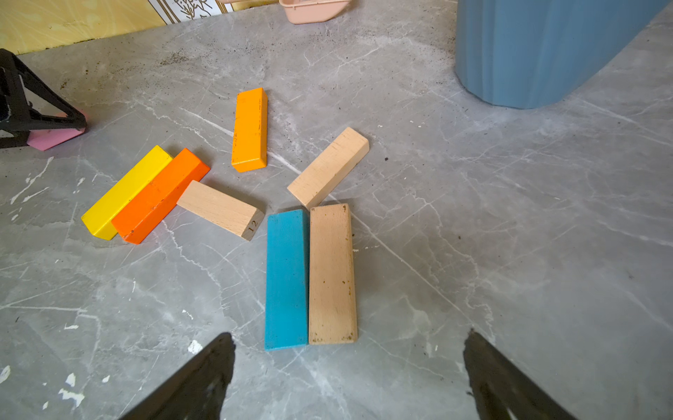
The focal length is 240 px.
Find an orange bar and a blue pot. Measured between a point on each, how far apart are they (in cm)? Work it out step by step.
Orange bar: at (143, 213), depth ≈ 21.1 cm
Blue pot: at (531, 47), depth ≈ 15.3 cm
Difference in the image plane ≈ 31.7 cm
Depth difference = 21.1 - 15.3 = 5.8 cm
Total distance = √(difference in the image plane² + depth difference²) = √(31.7² + 5.8²) = 32.2 cm
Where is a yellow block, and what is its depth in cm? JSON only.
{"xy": [99, 216], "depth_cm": 21.9}
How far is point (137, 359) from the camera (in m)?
0.18
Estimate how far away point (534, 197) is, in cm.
17.7
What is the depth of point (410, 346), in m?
0.15
